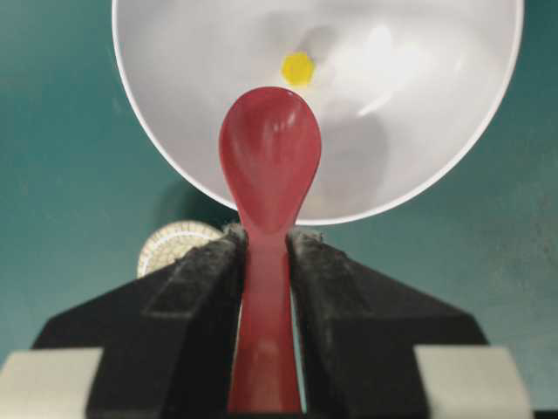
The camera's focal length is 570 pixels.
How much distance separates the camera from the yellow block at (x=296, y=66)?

9.7 in

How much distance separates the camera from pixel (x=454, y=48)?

8.6 in

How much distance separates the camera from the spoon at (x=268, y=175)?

6.6 in

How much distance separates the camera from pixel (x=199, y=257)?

4.8 in

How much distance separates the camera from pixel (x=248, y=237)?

5.7 in

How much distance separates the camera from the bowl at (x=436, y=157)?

8.2 in

